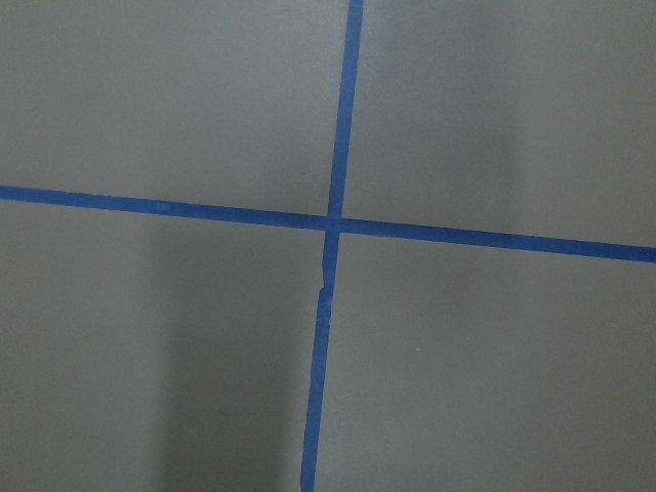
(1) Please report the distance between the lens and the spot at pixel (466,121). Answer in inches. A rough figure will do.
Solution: 13 in.
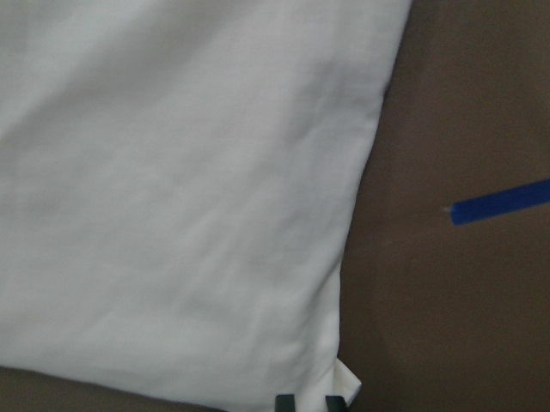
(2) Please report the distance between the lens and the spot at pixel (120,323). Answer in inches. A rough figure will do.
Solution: 7 in.
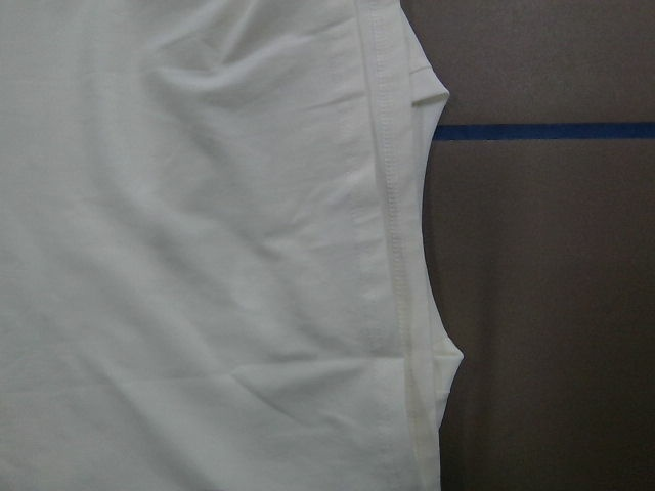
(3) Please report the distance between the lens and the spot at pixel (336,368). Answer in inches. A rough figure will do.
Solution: 12 in.
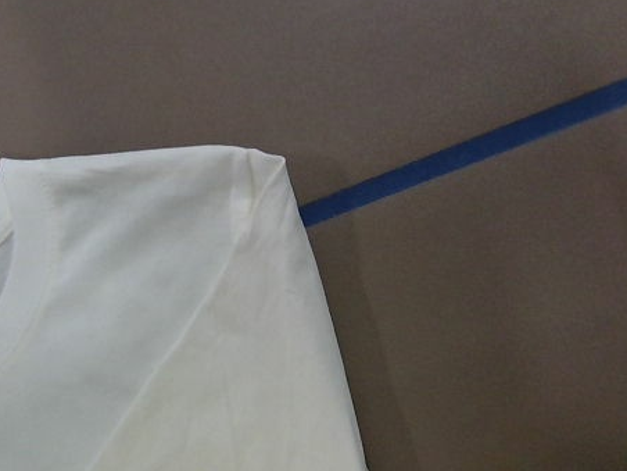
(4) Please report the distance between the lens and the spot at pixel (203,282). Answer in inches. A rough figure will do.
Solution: 12 in.
